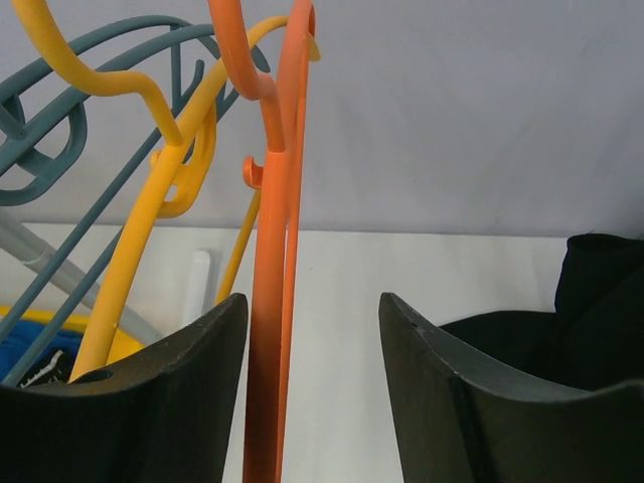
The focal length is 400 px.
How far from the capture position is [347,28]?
39.3 centimetres

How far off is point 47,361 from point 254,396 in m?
0.583

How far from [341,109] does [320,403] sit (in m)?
0.394

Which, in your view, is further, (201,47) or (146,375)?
(201,47)

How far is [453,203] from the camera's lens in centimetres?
61.9

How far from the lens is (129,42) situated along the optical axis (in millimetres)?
414

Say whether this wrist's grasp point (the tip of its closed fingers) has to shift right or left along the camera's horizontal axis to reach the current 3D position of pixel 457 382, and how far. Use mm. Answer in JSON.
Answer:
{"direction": "right", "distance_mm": 29}

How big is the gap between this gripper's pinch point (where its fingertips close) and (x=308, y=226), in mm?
553

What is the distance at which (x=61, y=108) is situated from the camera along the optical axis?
169 mm

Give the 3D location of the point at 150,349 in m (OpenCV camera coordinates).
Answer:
(-0.039, 0.024, 0.090)

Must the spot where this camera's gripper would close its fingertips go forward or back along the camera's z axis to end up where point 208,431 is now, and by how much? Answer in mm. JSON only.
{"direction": "back", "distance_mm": 52}

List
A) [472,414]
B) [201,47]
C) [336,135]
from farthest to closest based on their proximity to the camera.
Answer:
[336,135] → [201,47] → [472,414]

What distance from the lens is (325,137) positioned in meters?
0.520

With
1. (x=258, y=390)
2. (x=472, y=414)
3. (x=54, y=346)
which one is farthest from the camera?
(x=54, y=346)

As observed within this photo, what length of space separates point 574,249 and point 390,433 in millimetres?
324

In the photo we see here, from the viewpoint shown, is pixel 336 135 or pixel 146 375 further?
pixel 336 135

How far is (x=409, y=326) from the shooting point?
10.8 centimetres

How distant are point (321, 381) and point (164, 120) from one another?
49.0 cm

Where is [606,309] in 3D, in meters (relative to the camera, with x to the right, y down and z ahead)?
(0.289, 0.066, 0.396)

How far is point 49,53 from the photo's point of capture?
95mm

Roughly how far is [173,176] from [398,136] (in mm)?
410

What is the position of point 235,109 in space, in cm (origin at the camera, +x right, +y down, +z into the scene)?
(-10.7, -16.8, 48.8)

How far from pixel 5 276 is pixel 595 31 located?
911 millimetres

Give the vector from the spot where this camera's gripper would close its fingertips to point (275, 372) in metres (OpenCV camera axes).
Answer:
(-0.011, 0.019, -0.027)

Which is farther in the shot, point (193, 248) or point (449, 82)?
point (193, 248)

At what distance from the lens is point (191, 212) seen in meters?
0.685

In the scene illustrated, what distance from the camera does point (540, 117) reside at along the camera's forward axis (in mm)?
468
